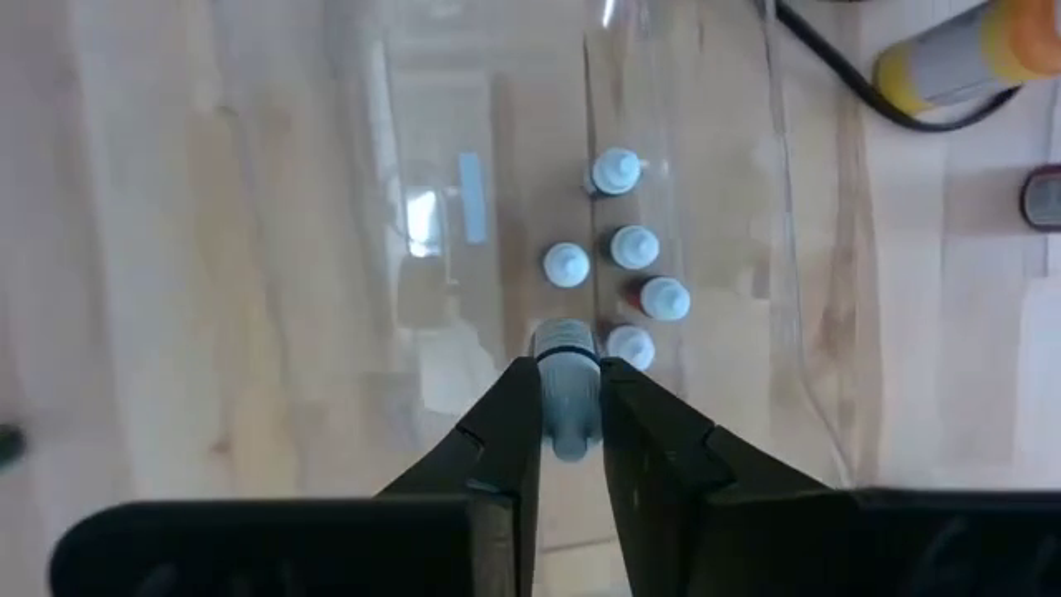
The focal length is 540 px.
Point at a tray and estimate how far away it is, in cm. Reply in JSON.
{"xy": [415, 198], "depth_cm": 24.5}
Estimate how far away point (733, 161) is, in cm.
25.3
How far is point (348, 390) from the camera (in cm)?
25.4
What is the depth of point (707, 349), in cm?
26.3
